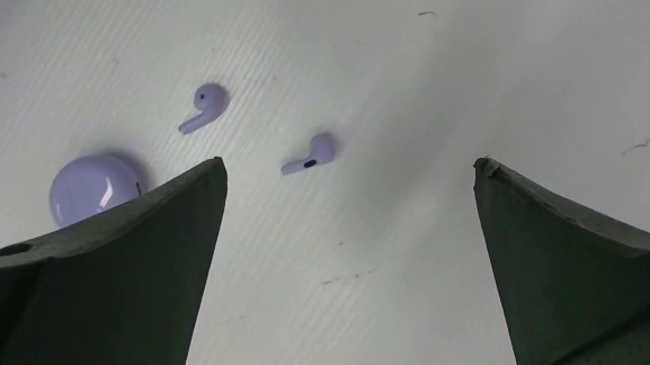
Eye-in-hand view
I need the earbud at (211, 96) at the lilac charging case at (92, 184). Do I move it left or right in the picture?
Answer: left
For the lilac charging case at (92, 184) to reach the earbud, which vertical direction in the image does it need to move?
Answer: up
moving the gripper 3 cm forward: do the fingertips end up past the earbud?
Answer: no
